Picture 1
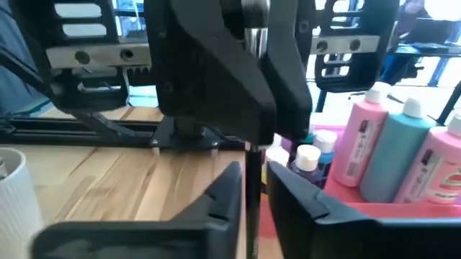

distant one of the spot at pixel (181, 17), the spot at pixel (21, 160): spot at pixel (21, 160)
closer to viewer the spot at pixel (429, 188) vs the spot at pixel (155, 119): spot at pixel (429, 188)
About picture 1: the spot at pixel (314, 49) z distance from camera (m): 0.13
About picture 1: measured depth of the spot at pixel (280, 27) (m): 0.09
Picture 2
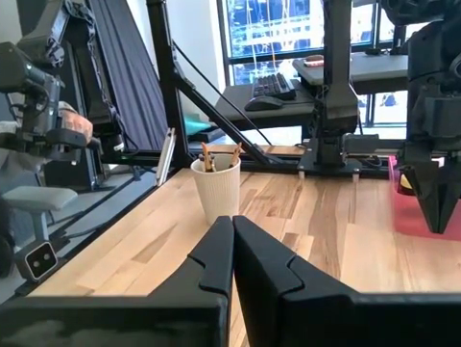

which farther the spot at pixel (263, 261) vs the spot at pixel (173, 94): spot at pixel (173, 94)
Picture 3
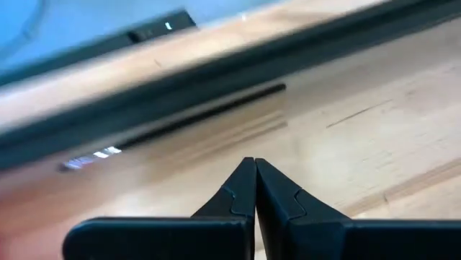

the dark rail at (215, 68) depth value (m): 0.12
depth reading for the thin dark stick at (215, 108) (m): 0.13
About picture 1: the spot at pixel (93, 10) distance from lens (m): 0.11
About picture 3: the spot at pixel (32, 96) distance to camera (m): 0.13
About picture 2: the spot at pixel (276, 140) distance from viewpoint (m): 1.01
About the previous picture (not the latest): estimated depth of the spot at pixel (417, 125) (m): 0.33
